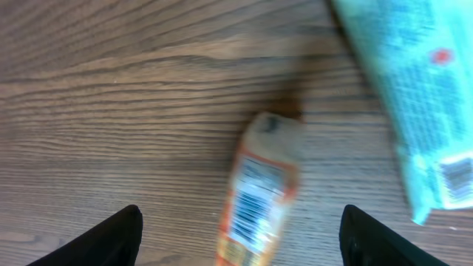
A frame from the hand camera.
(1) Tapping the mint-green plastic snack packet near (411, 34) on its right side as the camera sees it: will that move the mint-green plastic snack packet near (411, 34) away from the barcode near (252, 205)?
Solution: no
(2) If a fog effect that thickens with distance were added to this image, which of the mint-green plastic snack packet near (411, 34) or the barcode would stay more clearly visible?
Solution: the mint-green plastic snack packet
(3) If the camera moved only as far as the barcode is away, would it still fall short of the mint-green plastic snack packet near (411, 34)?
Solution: no
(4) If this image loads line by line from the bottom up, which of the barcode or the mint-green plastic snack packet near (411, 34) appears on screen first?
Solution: the barcode
